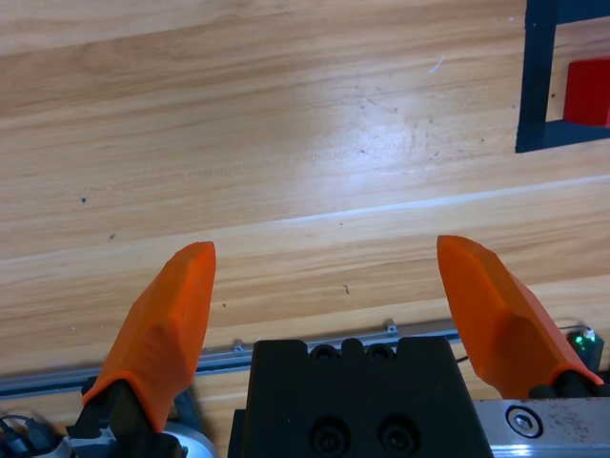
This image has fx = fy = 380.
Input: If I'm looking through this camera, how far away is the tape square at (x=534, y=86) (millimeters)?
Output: 259 mm.
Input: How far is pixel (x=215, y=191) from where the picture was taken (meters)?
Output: About 0.281 m.
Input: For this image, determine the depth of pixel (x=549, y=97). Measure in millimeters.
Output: I'd estimate 262 mm.
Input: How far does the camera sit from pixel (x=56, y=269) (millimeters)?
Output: Depth: 301 mm.
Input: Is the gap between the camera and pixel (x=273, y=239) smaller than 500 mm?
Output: Yes
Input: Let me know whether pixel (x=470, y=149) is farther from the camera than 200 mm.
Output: Yes
